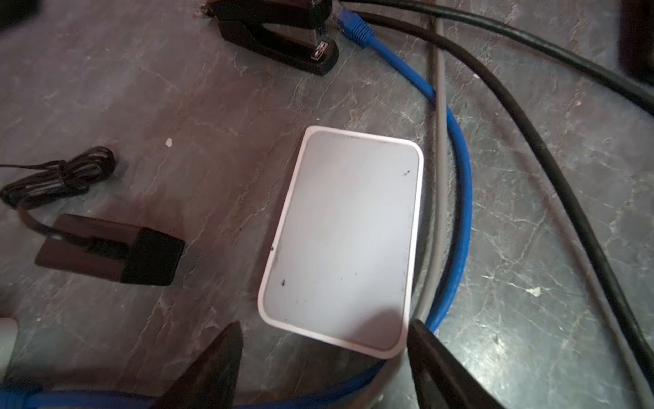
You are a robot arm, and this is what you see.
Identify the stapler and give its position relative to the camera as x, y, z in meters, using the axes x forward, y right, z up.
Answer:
(0.183, -0.036, 0.122)
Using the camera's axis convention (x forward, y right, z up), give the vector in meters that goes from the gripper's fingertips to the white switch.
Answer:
(0.020, 0.010, 0.033)
